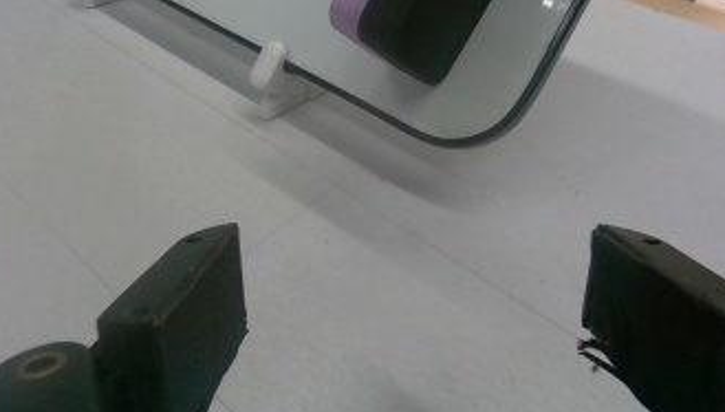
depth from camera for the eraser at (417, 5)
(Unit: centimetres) The depth is 15.5 cm.
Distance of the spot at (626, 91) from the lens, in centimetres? I'd estimate 27.5 cm.
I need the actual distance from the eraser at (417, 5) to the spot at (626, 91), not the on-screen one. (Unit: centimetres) Somewhere around 18.0 cm.
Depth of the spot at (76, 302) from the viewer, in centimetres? Close to 16.4 cm.
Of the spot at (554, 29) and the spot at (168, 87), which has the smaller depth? It looks like the spot at (554, 29) is nearer.
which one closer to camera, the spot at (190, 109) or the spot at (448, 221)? The spot at (448, 221) is the nearer one.
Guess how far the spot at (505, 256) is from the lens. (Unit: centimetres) Roughly 18.7 cm from the viewpoint.
